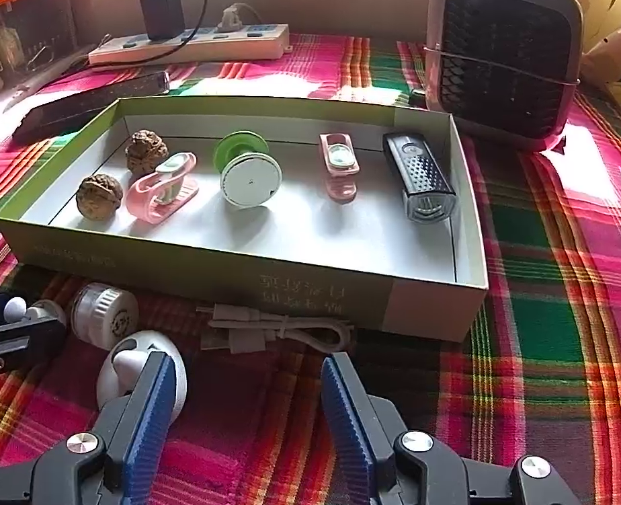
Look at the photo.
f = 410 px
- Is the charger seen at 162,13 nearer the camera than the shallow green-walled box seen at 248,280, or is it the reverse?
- the shallow green-walled box
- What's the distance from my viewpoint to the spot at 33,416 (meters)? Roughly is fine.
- 0.14 m
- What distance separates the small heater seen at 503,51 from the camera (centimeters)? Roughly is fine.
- 24 cm
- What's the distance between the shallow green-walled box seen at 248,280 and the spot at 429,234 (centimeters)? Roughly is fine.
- 11 cm
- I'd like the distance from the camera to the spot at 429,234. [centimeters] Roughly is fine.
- 22 cm
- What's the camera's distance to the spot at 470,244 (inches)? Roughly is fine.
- 7 in
